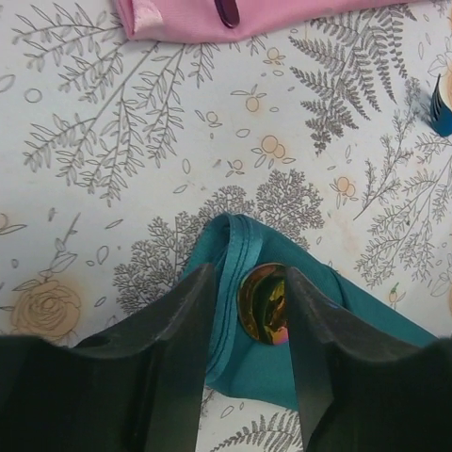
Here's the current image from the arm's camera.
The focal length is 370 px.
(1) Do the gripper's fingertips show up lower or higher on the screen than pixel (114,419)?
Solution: Higher
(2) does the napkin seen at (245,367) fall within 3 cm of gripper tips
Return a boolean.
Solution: False
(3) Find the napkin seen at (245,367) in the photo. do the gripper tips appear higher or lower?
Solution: Higher
